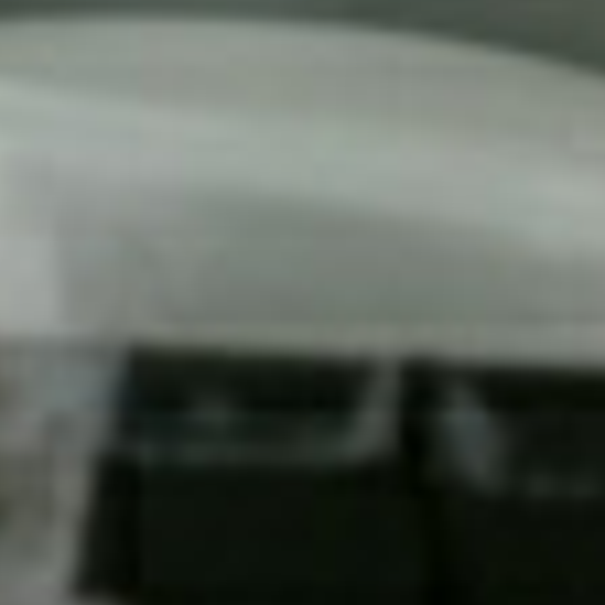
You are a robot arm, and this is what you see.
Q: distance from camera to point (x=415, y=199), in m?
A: 0.062 m
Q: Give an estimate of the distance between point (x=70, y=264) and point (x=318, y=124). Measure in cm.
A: 1.2 cm
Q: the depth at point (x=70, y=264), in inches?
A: 2.5 in
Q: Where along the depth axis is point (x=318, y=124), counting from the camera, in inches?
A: 2.7 in
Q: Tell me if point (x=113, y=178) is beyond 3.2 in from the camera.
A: no
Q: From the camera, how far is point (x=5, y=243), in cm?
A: 6.4 cm
